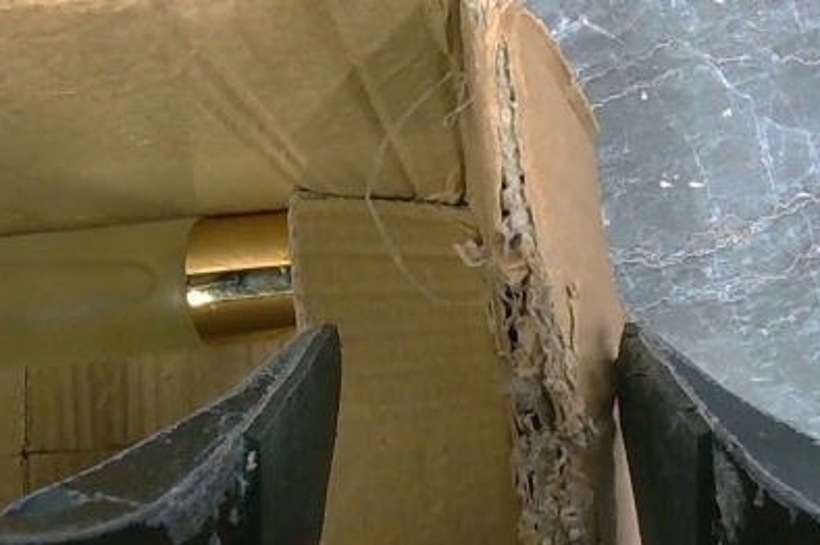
1. In the camera image, does the pale tube fail to be on the gripper's right?
yes
2. To drag the pale tube toward the centre of the photo, which way should it be pulled, left or right?
right
